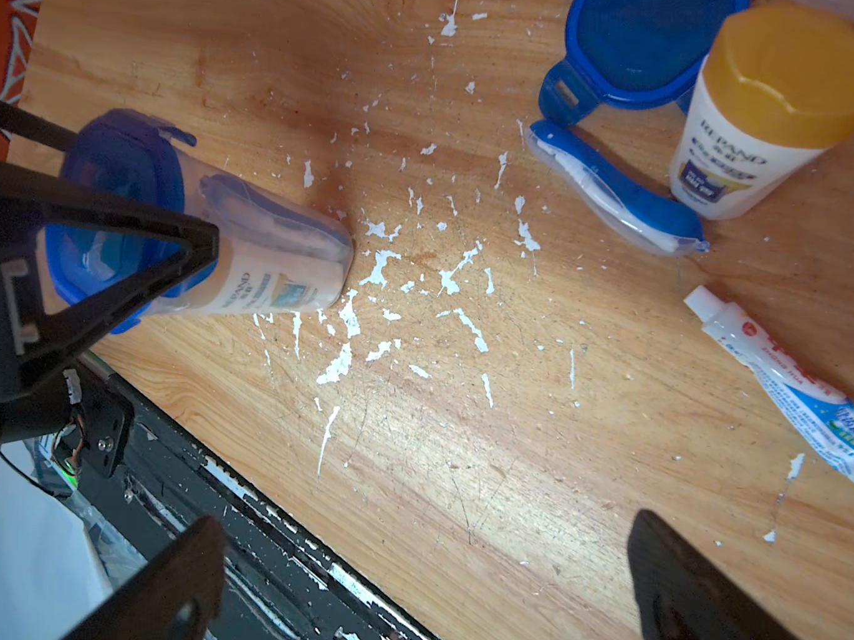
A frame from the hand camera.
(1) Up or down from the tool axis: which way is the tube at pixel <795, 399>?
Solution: Move down.
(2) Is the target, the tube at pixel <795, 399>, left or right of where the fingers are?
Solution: It's right for the tube at pixel <795, 399>.
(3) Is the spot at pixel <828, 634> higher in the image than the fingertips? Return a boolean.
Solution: False.
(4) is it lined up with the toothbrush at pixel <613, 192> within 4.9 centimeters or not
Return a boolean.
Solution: false
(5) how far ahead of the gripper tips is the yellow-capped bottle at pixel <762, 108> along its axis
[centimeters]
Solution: 6.0 centimeters in the pointing direction.
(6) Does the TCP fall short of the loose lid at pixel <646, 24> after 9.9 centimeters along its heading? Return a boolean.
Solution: true
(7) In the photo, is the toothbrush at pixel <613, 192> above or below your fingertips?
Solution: The toothbrush at pixel <613, 192> appears above the fingertips in the photo.
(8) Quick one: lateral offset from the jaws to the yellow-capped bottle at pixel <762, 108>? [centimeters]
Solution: 8.9 centimeters to the right, roughly.
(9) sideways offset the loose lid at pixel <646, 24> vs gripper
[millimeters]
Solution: Just about 115 millimeters to the right.
